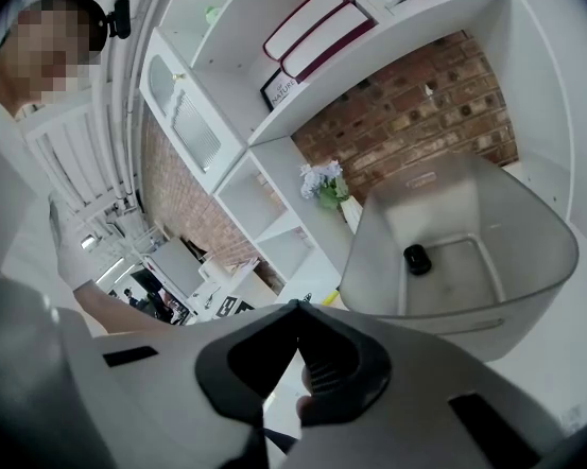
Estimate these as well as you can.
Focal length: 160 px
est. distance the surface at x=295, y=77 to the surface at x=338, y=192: 319 mm
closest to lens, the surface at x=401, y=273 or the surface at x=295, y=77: the surface at x=295, y=77
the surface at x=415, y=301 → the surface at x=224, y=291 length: 1266 mm
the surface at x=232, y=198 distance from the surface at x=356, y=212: 469 mm
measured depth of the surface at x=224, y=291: 1211 mm
